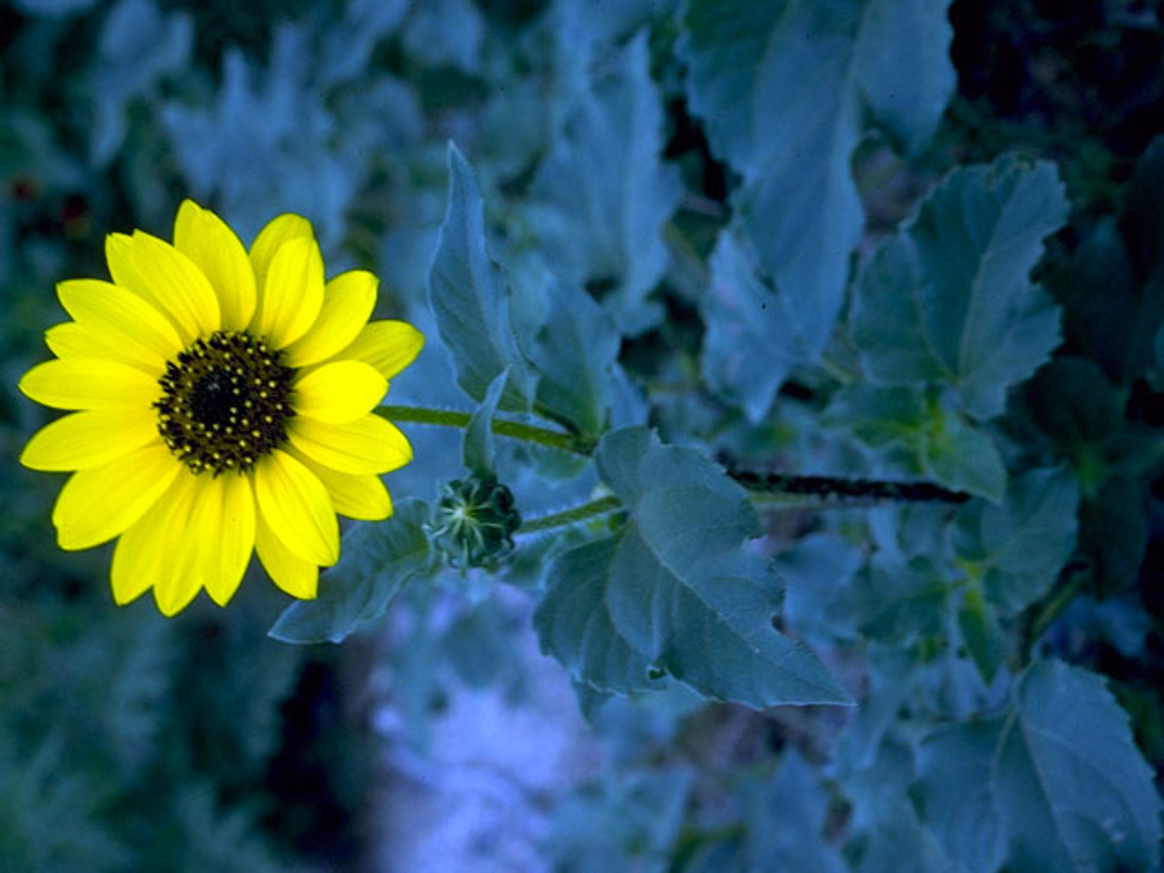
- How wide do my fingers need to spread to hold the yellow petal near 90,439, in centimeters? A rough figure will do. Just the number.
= 1
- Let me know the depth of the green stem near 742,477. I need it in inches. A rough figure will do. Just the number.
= 12
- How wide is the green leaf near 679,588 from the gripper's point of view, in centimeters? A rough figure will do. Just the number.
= 4
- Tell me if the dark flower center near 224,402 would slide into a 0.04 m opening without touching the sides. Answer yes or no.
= Yes
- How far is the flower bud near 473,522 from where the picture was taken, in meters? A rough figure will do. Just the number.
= 0.28
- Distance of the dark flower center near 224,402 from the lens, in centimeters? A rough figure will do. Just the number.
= 29
